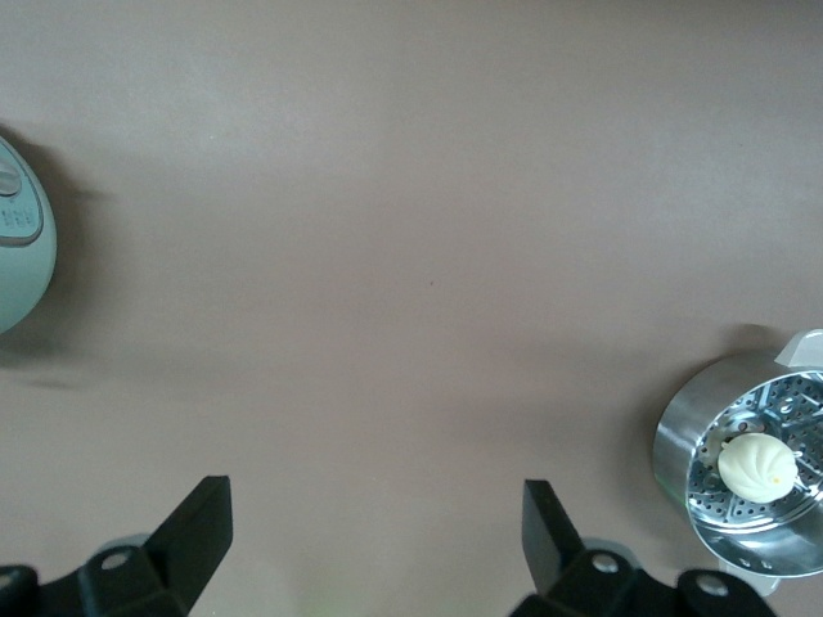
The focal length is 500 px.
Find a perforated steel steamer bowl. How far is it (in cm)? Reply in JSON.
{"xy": [743, 388], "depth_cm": 50.3}
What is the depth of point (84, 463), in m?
0.60
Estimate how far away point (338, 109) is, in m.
0.51
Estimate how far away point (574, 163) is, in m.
0.53
